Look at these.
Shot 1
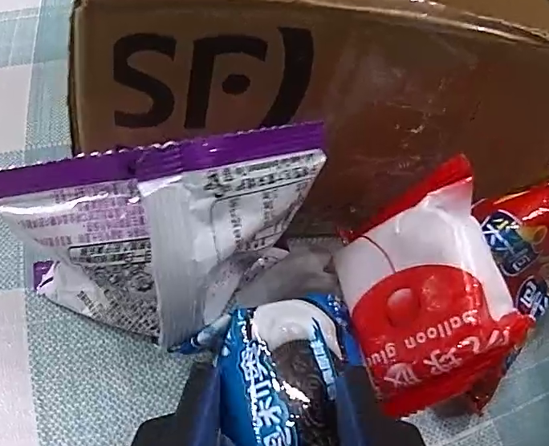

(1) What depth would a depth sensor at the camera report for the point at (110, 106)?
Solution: 152mm
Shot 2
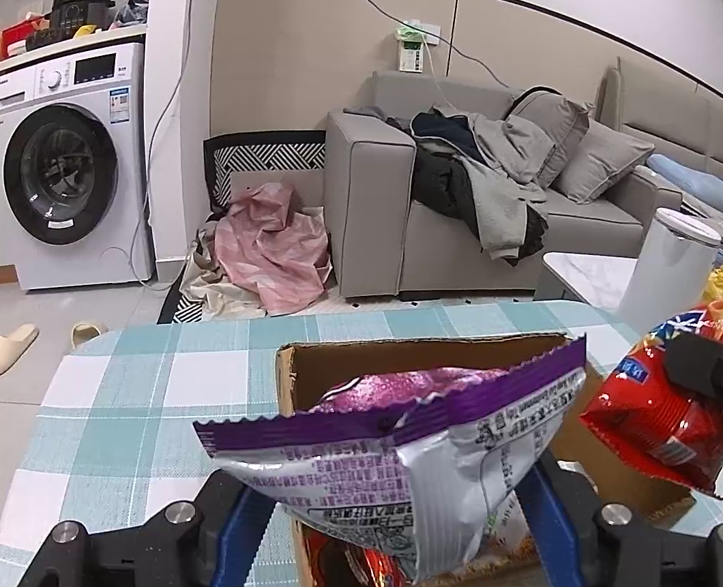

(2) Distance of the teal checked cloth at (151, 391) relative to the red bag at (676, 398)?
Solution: 482mm
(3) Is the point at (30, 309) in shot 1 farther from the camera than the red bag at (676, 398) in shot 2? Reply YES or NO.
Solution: YES
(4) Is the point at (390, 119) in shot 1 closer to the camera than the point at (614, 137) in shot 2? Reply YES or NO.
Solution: YES
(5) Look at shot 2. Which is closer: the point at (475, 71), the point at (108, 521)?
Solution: the point at (108, 521)
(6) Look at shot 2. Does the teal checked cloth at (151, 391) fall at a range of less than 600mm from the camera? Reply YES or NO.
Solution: YES
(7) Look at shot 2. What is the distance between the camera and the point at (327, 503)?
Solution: 75mm
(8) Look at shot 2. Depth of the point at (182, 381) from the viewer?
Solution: 450mm
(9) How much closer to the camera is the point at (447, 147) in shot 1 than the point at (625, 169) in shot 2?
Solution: 1536mm
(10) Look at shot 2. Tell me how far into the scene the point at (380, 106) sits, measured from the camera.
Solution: 1965mm
